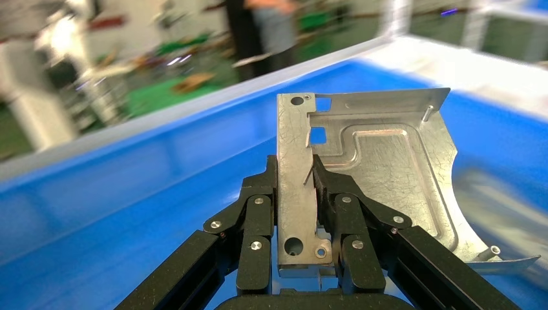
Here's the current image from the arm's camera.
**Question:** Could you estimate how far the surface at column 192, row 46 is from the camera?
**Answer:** around 3228 mm

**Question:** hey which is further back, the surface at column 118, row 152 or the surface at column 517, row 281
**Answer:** the surface at column 118, row 152

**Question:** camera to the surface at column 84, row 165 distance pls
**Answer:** around 358 mm

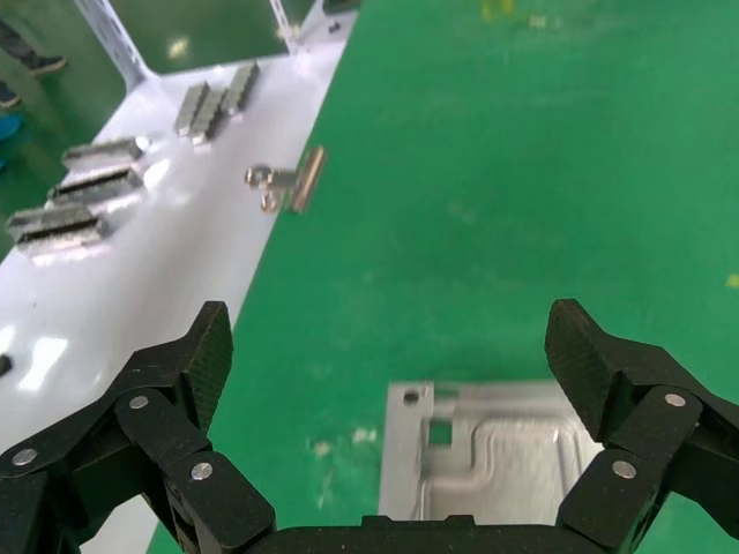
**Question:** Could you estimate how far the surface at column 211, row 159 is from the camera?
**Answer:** around 691 mm

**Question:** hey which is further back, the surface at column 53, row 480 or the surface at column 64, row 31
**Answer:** the surface at column 64, row 31

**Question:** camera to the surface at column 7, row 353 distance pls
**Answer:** around 526 mm

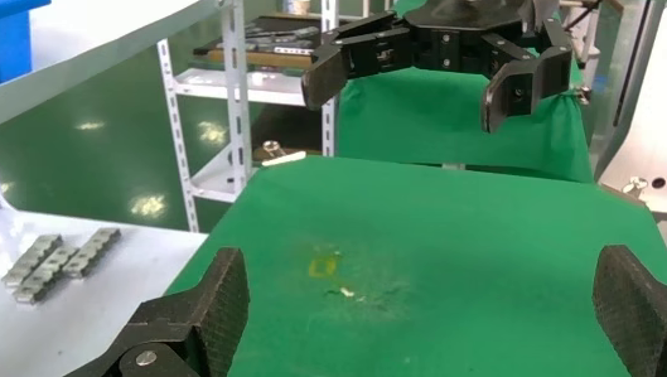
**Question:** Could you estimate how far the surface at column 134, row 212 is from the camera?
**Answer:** around 2204 mm

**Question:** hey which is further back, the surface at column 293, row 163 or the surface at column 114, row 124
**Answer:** the surface at column 114, row 124

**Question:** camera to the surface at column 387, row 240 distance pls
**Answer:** around 710 mm

